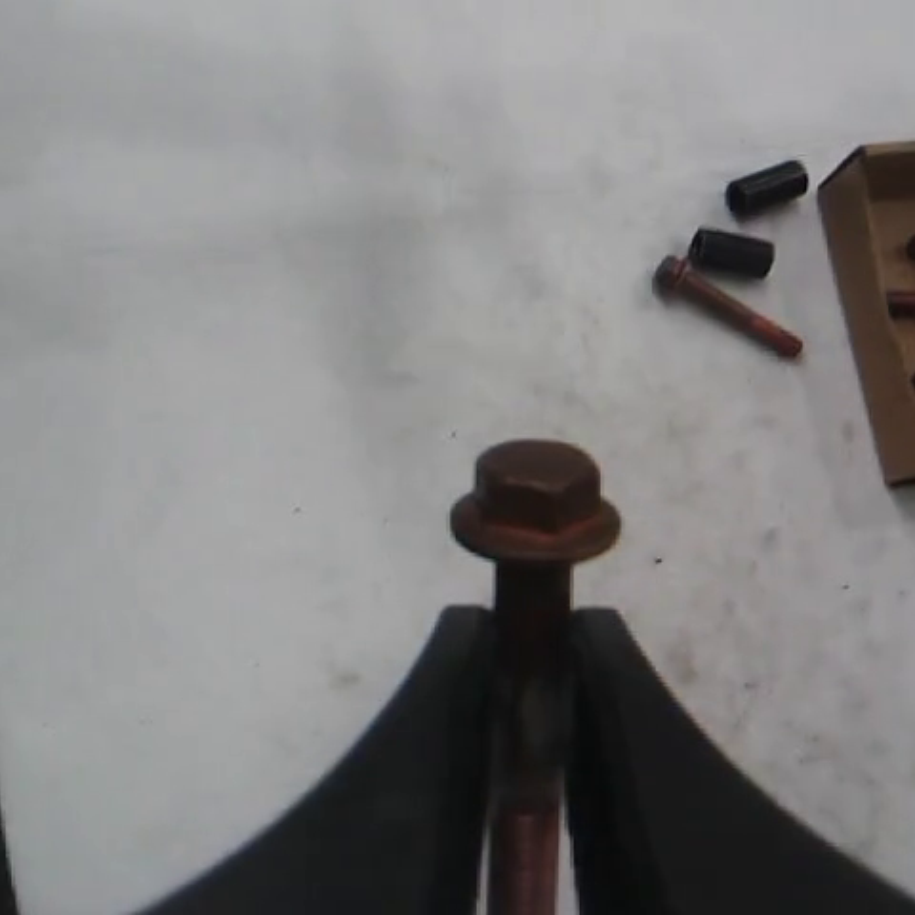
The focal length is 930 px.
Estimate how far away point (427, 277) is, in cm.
39.4
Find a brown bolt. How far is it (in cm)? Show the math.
Position in the image: (675, 277)
Edges: (658, 266), (794, 358)
Size in the image = √((794 − 658)² + (358 − 266)²) = 164 px
Physical size ≈ 7.4 cm
Depth = focal length × physical size ÷ size in the image = 930 × 7.4 ÷ 164 = 42.0 cm
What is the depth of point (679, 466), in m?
0.398
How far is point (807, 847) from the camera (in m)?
0.069
